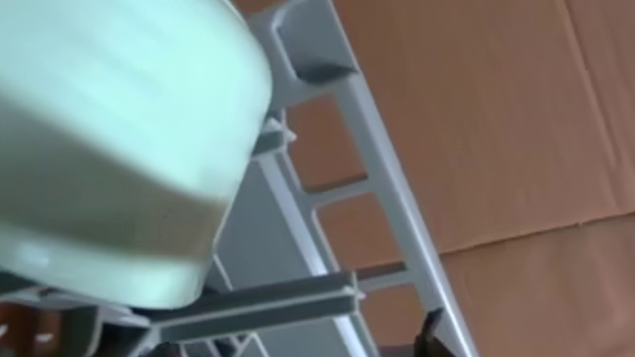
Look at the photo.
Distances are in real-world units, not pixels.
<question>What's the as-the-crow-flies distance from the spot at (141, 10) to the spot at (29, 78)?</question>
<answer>About 2.0cm apart.</answer>
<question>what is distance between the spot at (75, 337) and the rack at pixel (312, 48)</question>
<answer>Straight line: 12.4cm.</answer>
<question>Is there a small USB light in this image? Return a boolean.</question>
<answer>False</answer>
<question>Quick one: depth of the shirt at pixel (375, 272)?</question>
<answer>I can't see the shirt here.</answer>
